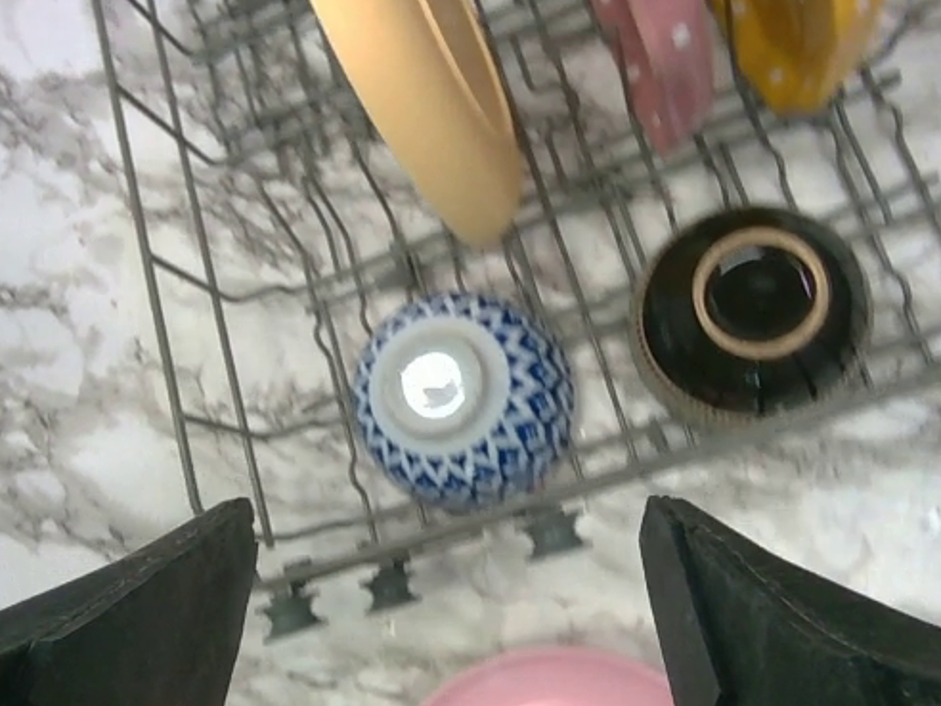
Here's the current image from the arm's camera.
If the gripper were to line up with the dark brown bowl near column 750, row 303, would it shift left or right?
I'd say right.
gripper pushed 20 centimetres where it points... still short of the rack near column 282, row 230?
yes
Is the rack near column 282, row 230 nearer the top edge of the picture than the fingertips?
Yes.
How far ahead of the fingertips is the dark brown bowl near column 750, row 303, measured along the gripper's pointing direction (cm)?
15.6 centimetres ahead.
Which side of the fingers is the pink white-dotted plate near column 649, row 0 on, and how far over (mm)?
Around 64 millimetres right.
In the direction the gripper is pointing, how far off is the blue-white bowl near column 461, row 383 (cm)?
About 15.4 centimetres.
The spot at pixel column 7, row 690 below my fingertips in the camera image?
Yes.
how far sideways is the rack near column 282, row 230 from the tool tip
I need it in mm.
For the rack near column 282, row 230: 116 millimetres left.
